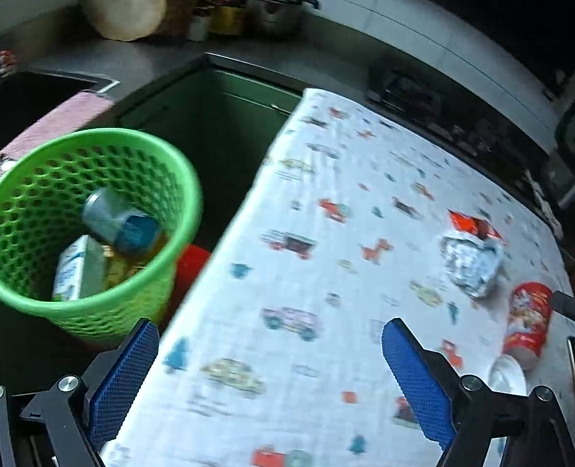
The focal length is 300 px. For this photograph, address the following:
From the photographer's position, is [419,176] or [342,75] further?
[342,75]

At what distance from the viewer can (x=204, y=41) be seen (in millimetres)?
721

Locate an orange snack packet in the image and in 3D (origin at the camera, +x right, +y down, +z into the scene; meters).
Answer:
(472, 223), at (0.285, -0.017, 0.391)

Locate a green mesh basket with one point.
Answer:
(86, 228)

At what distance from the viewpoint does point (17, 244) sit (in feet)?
0.84

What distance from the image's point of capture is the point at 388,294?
30.7cm

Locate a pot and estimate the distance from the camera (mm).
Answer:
(278, 12), 793 mm

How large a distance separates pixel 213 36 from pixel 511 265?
1.00 metres

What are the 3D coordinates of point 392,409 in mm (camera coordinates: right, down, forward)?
(99, 160, 226)

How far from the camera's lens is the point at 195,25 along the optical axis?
26.40 inches

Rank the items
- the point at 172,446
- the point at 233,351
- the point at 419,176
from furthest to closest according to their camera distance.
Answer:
1. the point at 419,176
2. the point at 233,351
3. the point at 172,446

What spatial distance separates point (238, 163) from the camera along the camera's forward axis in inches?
35.44

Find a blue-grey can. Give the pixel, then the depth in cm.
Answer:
(120, 221), 34.8 cm

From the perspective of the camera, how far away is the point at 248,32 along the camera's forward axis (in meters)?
0.85

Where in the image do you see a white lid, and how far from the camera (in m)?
(508, 376), 0.269 m

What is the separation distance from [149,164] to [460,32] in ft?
3.98

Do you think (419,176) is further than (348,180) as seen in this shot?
Yes

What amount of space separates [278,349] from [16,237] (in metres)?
0.35

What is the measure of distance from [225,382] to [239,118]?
2.427 feet

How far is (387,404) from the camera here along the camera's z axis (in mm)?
228

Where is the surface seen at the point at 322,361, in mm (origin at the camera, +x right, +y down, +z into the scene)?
(32, 112, 240)

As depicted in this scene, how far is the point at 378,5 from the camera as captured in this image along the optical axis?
85.1 centimetres

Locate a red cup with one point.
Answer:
(527, 321)
